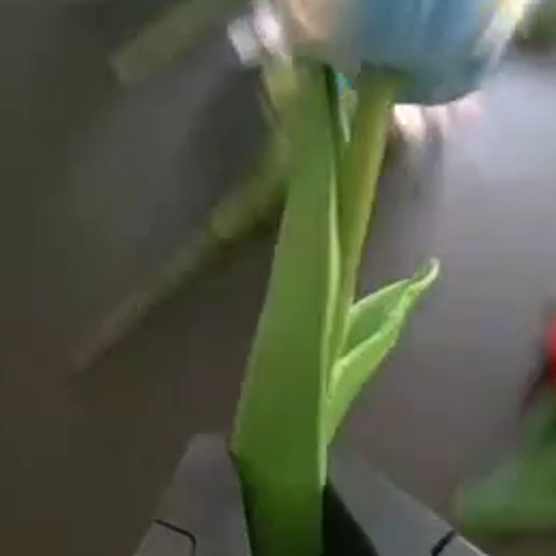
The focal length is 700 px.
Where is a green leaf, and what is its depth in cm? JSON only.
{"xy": [275, 434], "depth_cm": 9.7}
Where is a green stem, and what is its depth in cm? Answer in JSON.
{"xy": [376, 86], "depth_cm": 10.5}
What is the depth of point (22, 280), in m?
0.38
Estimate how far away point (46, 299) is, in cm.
37.7
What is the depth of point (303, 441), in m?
0.10
